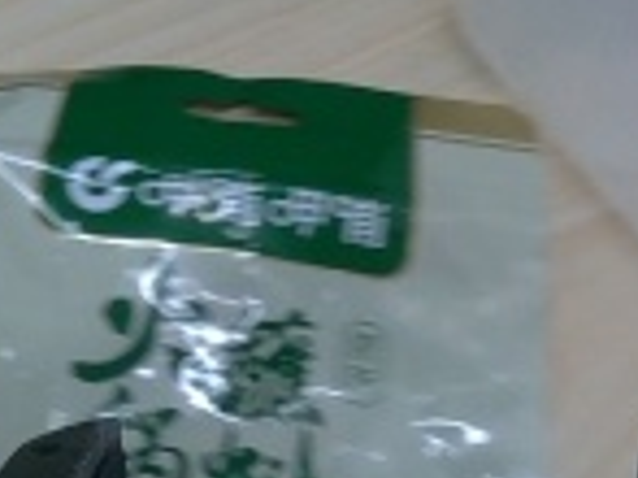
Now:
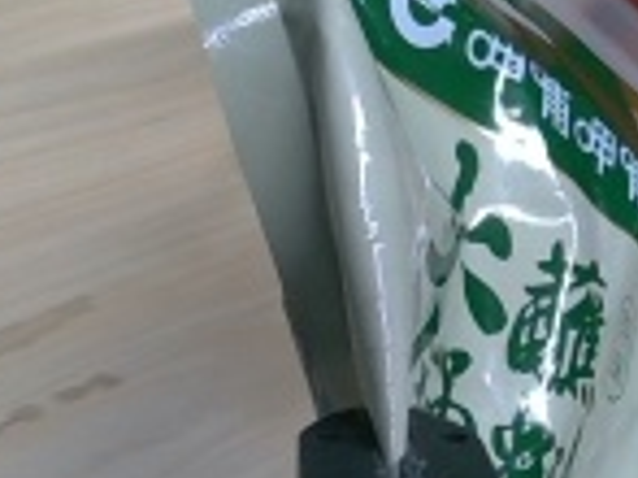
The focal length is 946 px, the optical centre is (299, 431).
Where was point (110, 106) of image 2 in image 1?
out of view
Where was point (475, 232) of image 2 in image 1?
moved
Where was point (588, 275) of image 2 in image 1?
moved
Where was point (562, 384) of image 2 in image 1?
moved
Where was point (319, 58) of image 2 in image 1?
moved
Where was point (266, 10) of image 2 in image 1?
moved
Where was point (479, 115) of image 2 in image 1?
moved
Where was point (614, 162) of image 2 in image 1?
moved
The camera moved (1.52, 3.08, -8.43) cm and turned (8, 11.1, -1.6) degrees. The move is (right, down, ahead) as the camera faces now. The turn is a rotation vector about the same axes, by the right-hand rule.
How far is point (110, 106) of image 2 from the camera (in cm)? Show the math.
In image 1: out of view, so can't triangulate
Estimated depth ≈ 31.3 cm
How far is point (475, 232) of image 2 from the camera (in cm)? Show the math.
In image 1: it moved, so can't triangulate
Estimated depth ≈ 12.8 cm
